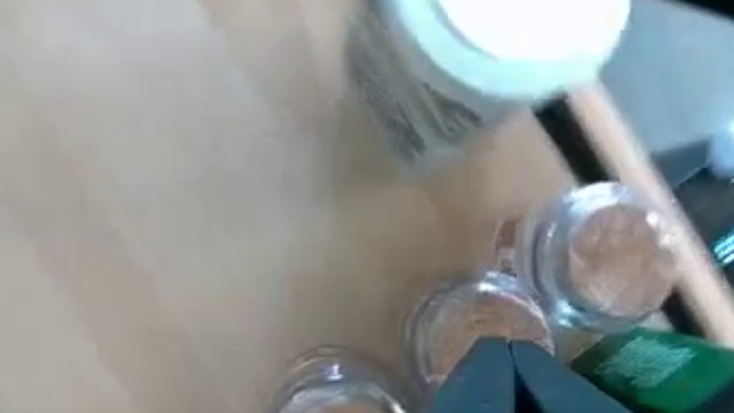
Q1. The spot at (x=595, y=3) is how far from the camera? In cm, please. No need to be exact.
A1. 12 cm.

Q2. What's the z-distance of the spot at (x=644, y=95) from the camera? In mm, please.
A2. 1094 mm.

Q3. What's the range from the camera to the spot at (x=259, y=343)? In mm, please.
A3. 219 mm.

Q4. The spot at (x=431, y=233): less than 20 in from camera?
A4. Yes.

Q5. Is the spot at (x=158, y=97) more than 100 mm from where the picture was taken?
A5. Yes.

